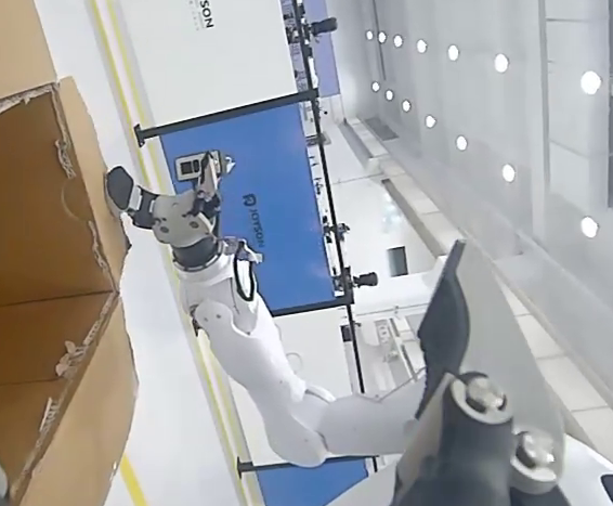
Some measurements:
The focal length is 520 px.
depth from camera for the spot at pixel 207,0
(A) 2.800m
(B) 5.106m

A

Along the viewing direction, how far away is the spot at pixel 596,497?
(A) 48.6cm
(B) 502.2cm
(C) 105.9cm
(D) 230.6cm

A

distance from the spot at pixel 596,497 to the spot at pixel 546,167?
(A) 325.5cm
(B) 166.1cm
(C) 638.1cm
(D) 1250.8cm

C

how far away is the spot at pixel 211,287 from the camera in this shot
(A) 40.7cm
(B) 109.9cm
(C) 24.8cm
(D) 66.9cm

D

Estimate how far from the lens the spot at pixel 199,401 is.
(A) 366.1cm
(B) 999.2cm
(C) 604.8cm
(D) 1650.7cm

A

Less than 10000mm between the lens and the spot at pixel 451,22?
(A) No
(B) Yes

B

